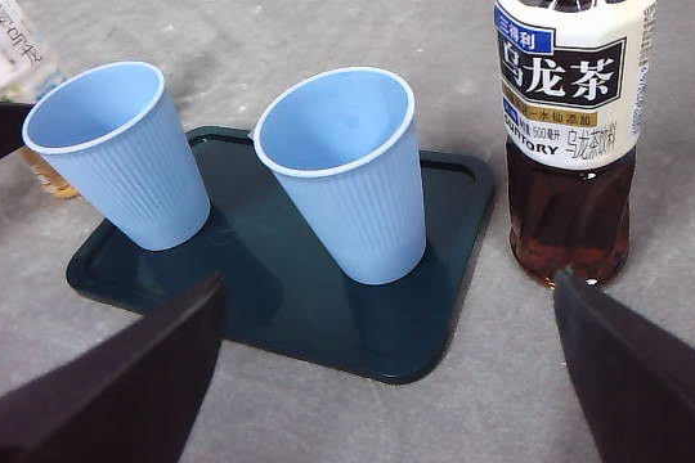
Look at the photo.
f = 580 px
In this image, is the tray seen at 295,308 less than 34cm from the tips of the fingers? yes
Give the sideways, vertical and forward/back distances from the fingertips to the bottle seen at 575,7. 6.2cm right, 4.7cm up and 9.8cm forward to reach the bottle seen at 575,7.
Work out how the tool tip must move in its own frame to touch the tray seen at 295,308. The fingertips will meet the tray seen at 295,308 after a gripper-frame move of 5.5cm left, 13.3cm down and 17.6cm forward.
